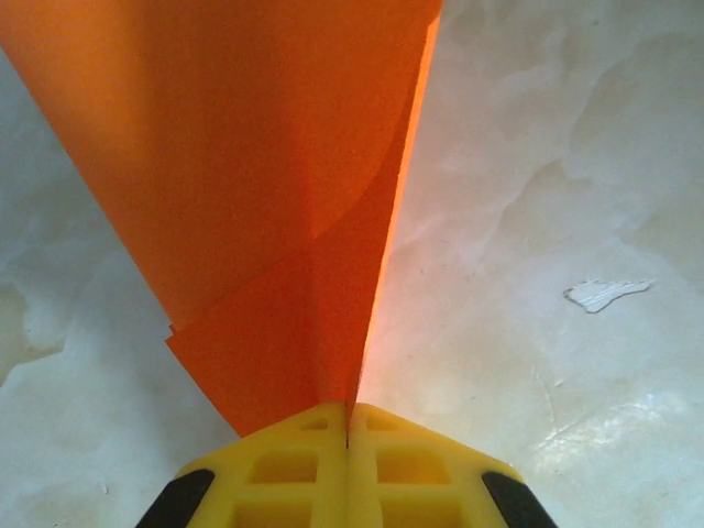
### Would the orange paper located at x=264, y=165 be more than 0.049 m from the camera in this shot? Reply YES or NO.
YES

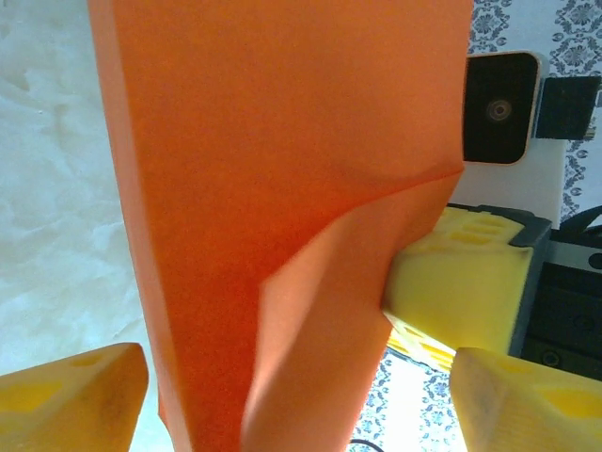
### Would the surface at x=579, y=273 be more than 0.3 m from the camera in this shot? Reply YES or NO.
NO

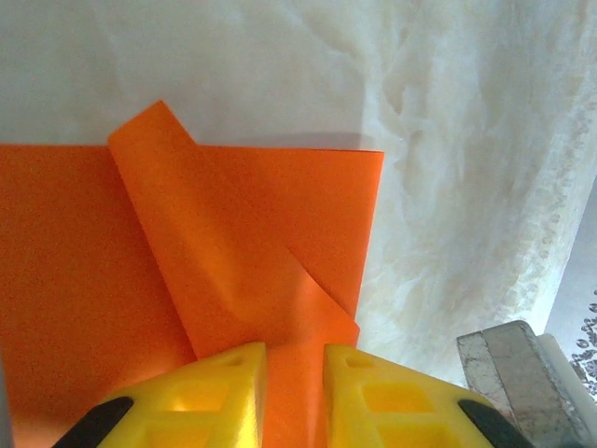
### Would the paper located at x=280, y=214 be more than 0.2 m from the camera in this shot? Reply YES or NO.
NO

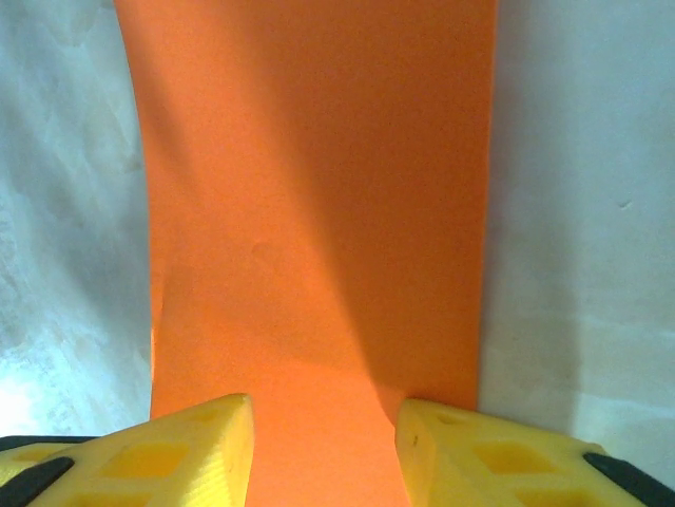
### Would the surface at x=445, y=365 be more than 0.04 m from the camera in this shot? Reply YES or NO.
YES

